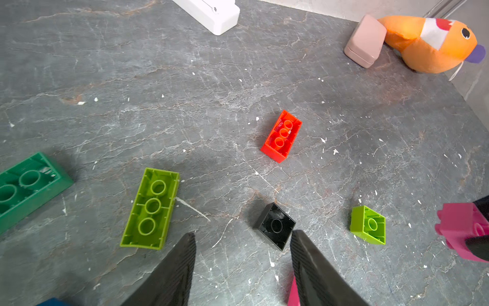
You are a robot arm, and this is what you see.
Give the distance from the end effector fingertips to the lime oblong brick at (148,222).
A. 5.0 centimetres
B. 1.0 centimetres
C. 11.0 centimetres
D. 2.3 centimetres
C
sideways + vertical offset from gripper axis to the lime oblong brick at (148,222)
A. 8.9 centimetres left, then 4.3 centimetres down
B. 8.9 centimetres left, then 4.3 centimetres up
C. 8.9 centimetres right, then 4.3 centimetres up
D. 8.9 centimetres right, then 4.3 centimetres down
A
